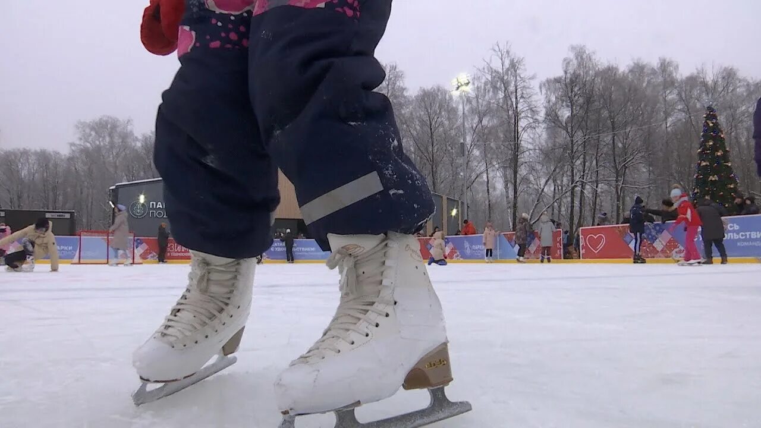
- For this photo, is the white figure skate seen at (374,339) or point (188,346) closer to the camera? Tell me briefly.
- Should be the white figure skate seen at (374,339).
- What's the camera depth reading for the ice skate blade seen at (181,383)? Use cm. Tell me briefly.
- Around 69.7 centimetres.
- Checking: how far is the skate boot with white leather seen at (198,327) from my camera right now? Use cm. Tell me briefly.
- Roughly 71.2 centimetres from the viewpoint.
